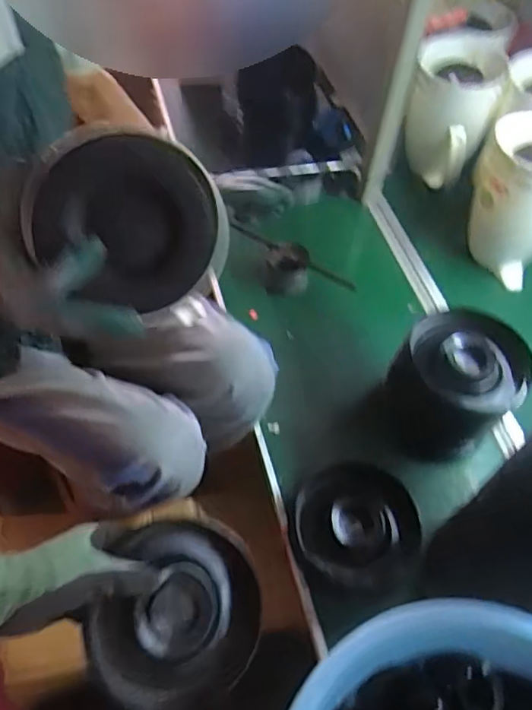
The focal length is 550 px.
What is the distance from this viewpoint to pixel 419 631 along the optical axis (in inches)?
20.99

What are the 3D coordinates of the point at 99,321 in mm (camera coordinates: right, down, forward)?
(-144, -29, 477)

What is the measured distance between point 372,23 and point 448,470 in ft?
2.699

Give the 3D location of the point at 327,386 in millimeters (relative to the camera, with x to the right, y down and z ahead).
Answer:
(94, 48, 840)

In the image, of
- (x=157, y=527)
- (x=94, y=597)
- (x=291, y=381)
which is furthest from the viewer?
(x=291, y=381)

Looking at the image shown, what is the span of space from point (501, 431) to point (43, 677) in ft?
2.063

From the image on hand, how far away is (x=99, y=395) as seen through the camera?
0.648 meters

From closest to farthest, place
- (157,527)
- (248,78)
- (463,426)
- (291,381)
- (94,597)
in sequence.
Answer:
(94,597) → (157,527) → (463,426) → (291,381) → (248,78)

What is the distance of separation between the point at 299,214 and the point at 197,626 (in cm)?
81.1

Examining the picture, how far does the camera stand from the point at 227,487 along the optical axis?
0.802 metres

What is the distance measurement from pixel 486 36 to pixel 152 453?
96.3cm

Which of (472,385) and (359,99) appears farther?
(359,99)

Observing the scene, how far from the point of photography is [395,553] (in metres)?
0.672

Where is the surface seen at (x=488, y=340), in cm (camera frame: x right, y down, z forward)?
(27.3, -1.7, 67.7)

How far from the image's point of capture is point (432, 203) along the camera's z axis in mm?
1097

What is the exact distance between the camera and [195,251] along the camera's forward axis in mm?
476

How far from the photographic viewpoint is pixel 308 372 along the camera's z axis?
2.784 ft

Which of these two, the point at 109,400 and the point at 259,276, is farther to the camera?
the point at 259,276

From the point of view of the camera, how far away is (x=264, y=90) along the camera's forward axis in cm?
102.2

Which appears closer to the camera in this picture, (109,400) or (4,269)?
(4,269)

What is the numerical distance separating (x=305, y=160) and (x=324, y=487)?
0.617 meters

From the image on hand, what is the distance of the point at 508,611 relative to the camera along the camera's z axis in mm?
515

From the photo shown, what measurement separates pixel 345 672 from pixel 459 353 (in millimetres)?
382
